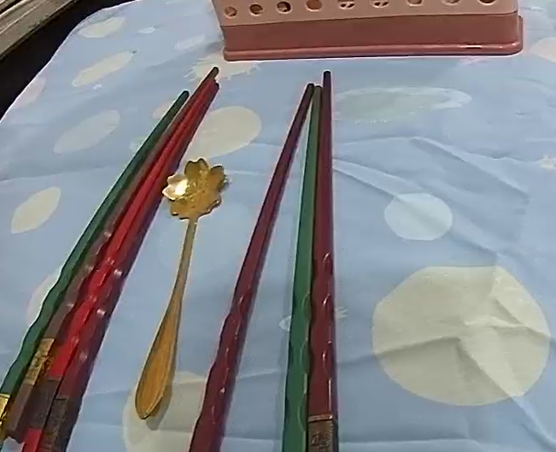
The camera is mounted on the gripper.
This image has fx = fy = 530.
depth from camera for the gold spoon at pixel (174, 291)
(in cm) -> roughly 19.1 cm
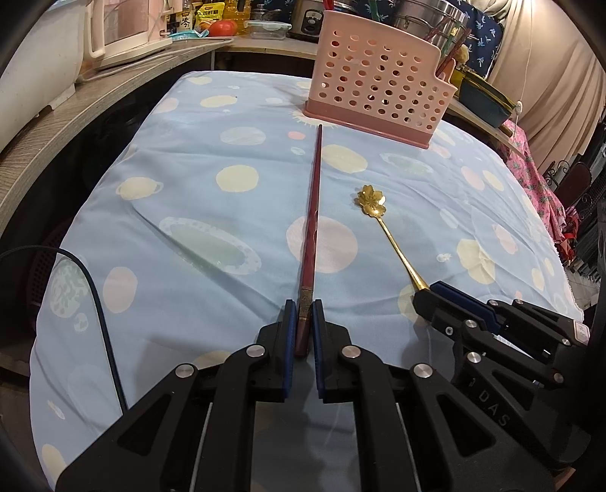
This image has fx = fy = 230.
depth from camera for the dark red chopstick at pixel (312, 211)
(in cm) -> roughly 16.7 cm
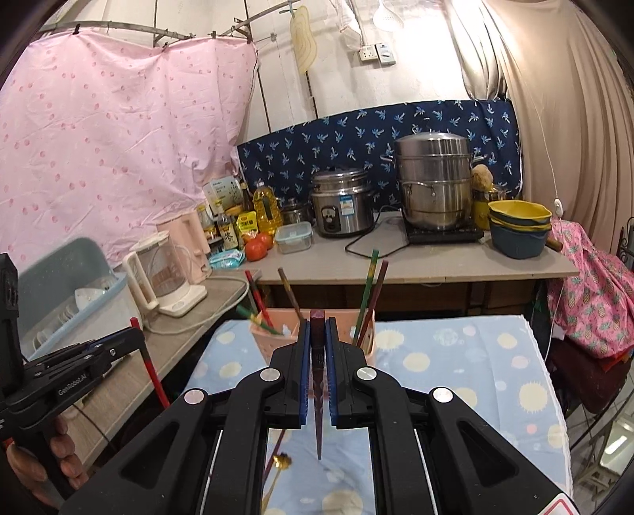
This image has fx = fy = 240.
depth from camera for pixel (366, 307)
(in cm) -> roughly 34.5 cm
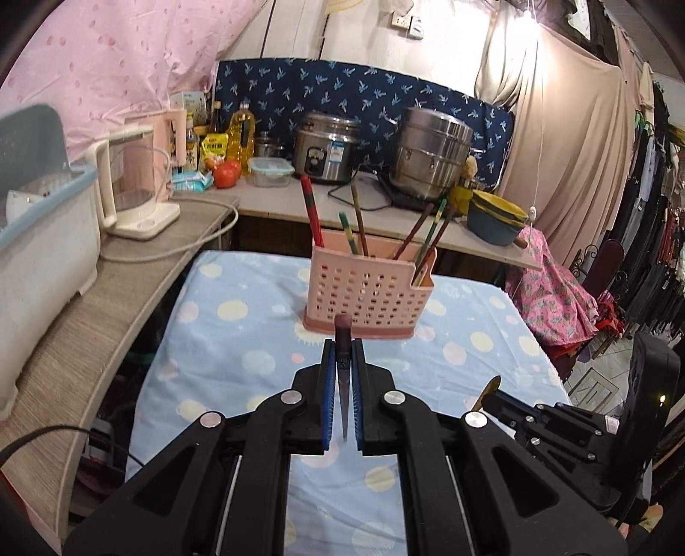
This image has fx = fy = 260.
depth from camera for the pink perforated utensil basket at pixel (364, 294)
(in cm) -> roughly 36.5 cm
